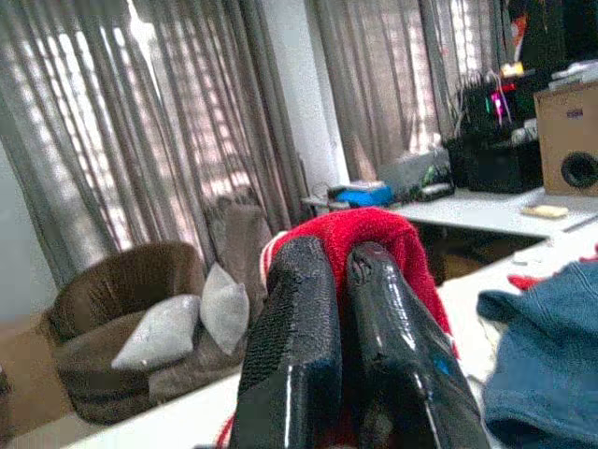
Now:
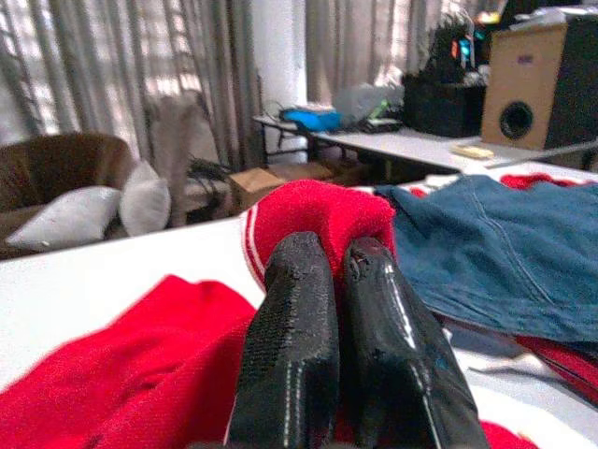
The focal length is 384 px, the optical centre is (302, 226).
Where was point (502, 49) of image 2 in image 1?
[547, 106]
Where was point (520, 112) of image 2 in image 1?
[583, 163]
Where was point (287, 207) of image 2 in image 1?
moved
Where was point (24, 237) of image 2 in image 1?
[125, 358]
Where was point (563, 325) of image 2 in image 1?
out of view
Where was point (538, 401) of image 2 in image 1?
out of view
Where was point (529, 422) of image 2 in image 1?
out of view
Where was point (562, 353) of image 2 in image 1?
out of view
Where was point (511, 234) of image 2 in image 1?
out of view
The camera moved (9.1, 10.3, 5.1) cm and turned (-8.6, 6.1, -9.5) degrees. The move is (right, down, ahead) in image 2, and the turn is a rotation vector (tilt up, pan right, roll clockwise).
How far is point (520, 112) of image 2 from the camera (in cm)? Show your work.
In image 1: (583, 163)
Lens distortion: small
Without the rotation = (583, 163) rotated by (8.6, -6.1, 9.5) degrees = (542, 151)
Disparity in y = 151 − 112 = 39 px
Pixels from centre = 151 − 226 = -75 px
Depth = (focal length × move down − pixels from centre × move ahead) ÷ disparity = (384 × 10.3 − (-75) × 5.1) ÷ 39 = (3955.2 − (-382.5)) ÷ 39 = 4337.7 ÷ 39 = 111.2 cm
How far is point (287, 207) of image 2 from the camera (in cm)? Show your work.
In image 1: it moved, so can't triangulate
Depth ≈ 10.7 cm
